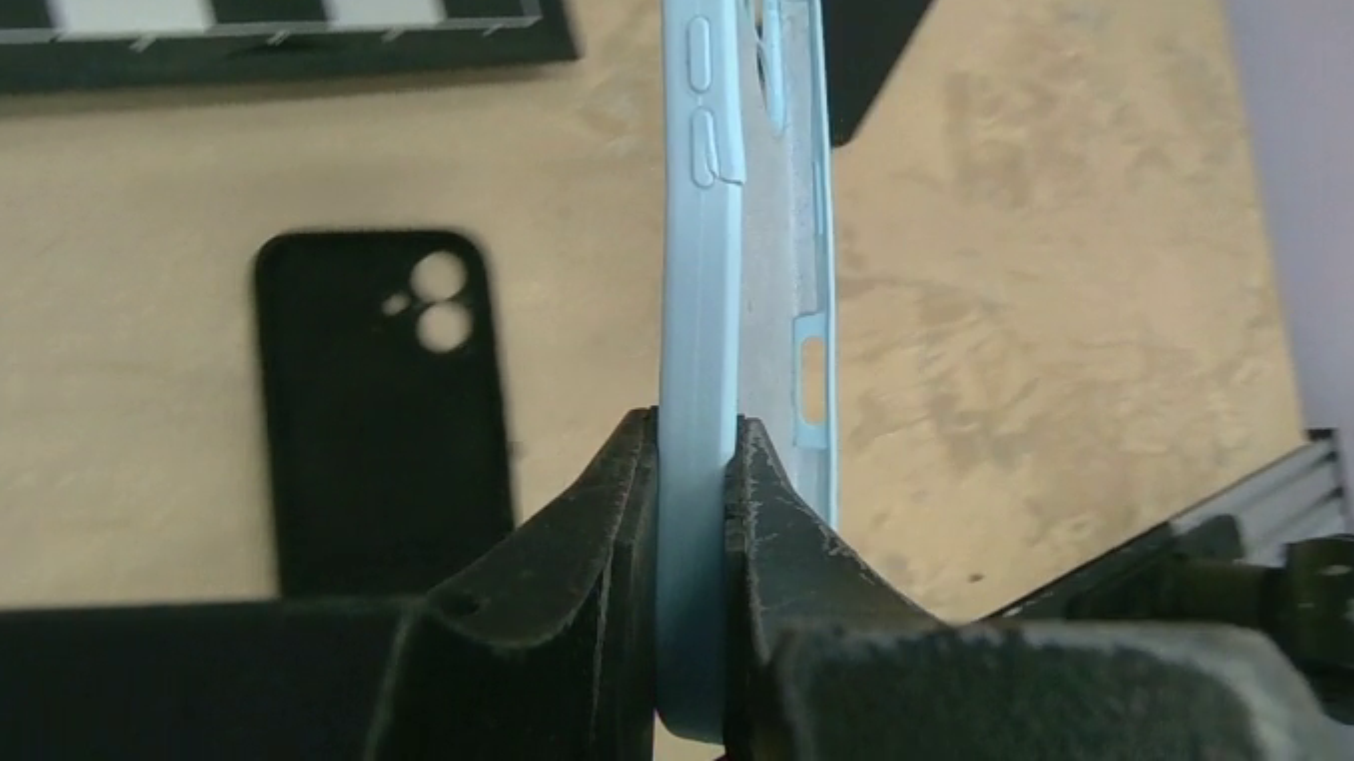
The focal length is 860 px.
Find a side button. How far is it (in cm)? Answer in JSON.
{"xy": [697, 46], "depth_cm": 12.6}
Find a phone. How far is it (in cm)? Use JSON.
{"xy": [374, 310], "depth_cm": 28.5}
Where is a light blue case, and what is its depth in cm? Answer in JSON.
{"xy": [709, 352], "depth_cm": 12.0}
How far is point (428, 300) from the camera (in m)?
0.296
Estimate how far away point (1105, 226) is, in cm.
56.5
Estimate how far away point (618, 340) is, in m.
0.342
